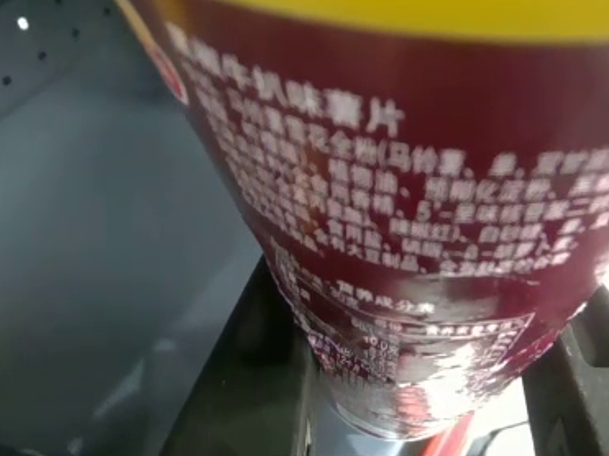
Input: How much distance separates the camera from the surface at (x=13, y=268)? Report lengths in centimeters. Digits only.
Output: 26.3
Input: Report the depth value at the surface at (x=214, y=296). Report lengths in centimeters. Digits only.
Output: 25.8
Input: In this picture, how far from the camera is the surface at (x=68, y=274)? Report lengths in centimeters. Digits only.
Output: 26.2
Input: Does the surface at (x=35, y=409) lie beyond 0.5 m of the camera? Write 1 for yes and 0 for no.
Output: 0
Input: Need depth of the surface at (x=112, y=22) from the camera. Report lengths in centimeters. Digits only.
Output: 34.7
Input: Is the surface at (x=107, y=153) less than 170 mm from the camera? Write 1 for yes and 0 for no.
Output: 0
